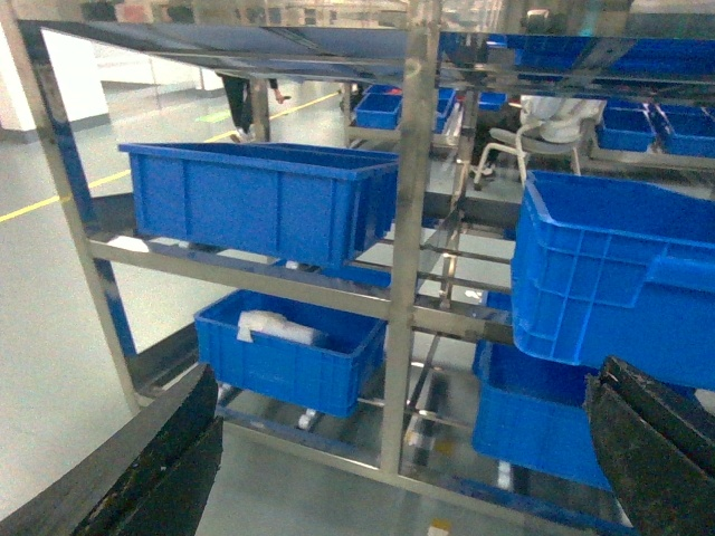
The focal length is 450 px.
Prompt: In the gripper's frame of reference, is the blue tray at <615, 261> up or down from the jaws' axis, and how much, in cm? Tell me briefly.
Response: Move 15.4 cm down.

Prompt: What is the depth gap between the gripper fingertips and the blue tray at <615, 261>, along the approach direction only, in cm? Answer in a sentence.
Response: Moving straight along its axis, the tool tip reaches the level of the blue tray at <615, 261> after 33.6 cm.

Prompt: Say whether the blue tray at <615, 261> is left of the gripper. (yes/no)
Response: No

